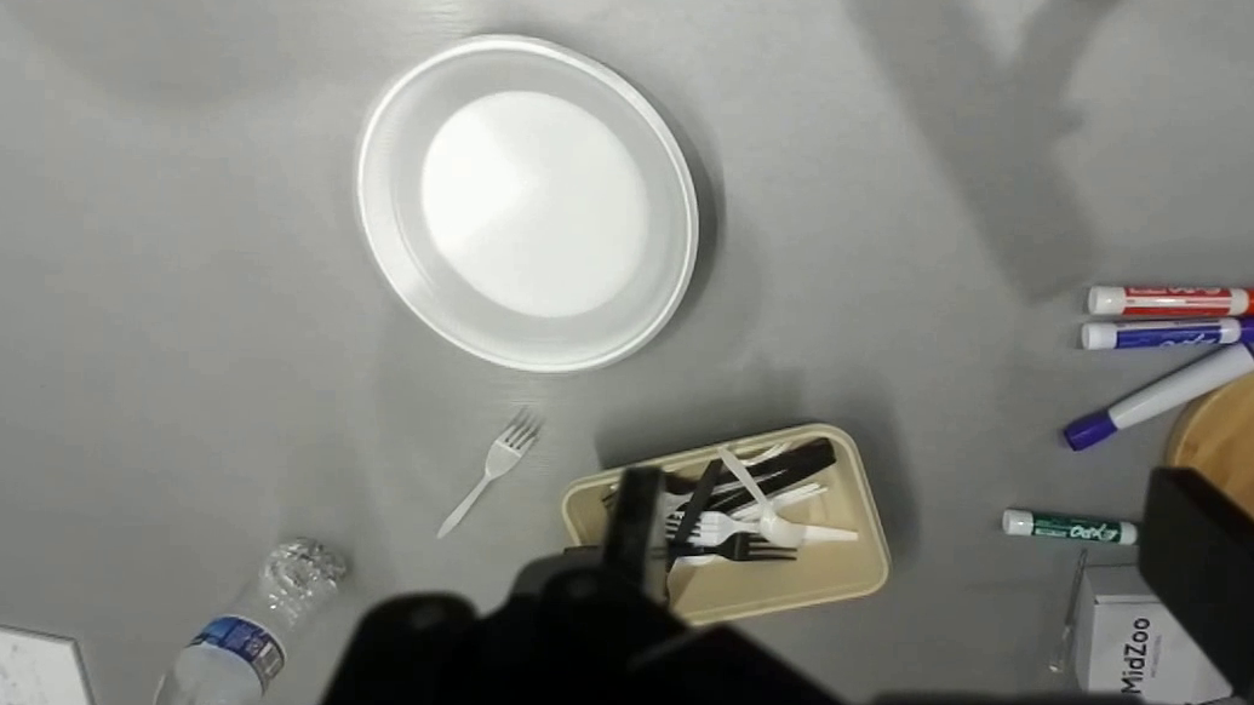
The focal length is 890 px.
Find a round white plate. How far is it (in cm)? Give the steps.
Position in the image: (526, 190)
Edges: (401, 78), (656, 332)
Span in the image = √((656 - 401)² + (332 - 78)²) = 360 px
Real span ≈ 22.1 cm
Distance from the camera = focal length · real span / span in the image = 890 · 22.1 / 360 = 54.6 cm
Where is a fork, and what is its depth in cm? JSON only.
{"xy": [510, 445], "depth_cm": 68.1}
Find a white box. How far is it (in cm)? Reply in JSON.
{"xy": [1140, 660], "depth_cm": 68.3}
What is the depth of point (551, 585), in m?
0.116
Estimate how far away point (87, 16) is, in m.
0.555
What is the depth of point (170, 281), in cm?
63.8
